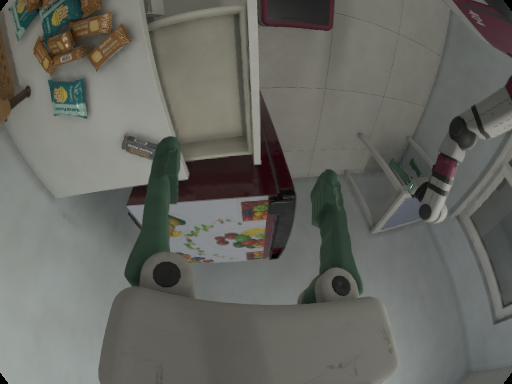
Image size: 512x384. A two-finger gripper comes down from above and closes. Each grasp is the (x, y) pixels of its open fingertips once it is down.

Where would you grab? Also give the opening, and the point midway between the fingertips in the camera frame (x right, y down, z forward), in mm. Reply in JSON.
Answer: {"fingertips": [[103, 37], [117, 58]], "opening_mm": 63, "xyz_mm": [-290, -286, 215]}

